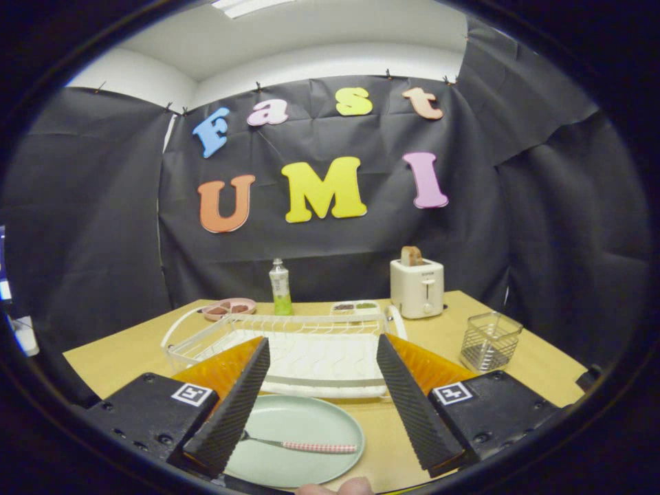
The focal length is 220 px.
Quick one: depth of the small bottle @ (x=279, y=287)? Give it in centimeters. 60.5 centimetres
what depth is the white divided tray @ (x=355, y=308) at
Give it in centimeters. 69.5 centimetres
depth check: the wooden table @ (x=430, y=330) vs the point at (x=147, y=282), which is farther the point at (x=147, y=282)
Which of the point at (x=401, y=172) and the white toaster @ (x=416, y=287) is at the greater distance from the camera? the point at (x=401, y=172)
Estimate depth: the point at (x=372, y=152). Give it in centimeters. 89.8 centimetres
